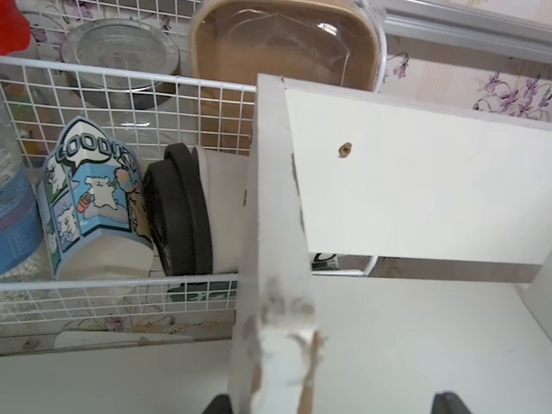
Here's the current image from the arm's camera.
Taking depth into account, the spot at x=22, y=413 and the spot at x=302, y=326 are 45.6 centimetres apart.
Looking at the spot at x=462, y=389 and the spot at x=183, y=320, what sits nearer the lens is the spot at x=462, y=389.
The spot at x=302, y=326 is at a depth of 6.4 centimetres.
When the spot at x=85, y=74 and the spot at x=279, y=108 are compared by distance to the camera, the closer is the spot at x=279, y=108.
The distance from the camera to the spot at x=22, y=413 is 41.5 centimetres.
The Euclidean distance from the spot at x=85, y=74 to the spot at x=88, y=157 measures 5.4 centimetres.
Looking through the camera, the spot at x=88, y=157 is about 21.5 centimetres away.
